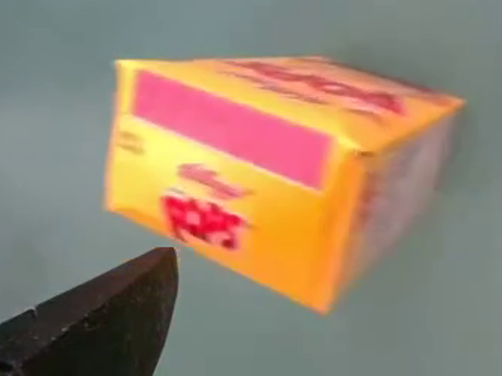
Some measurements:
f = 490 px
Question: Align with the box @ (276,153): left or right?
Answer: left

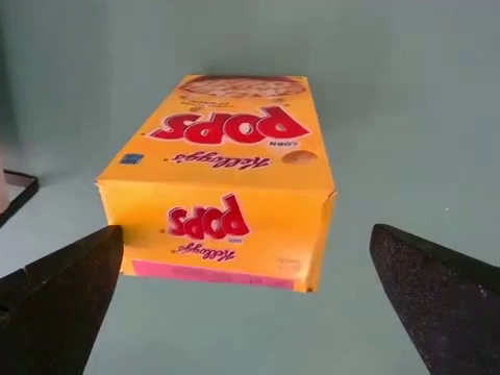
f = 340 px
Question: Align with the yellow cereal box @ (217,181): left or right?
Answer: left

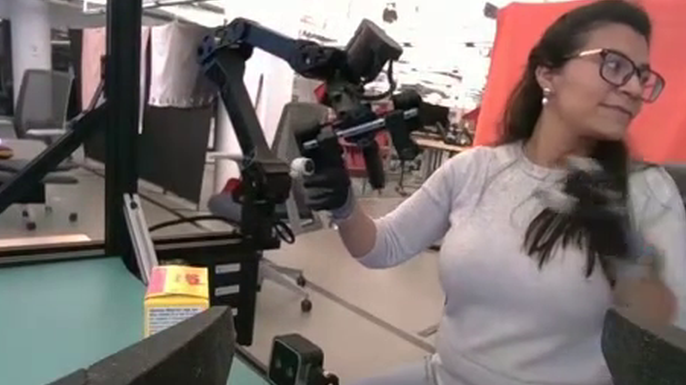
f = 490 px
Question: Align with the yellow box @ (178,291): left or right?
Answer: left

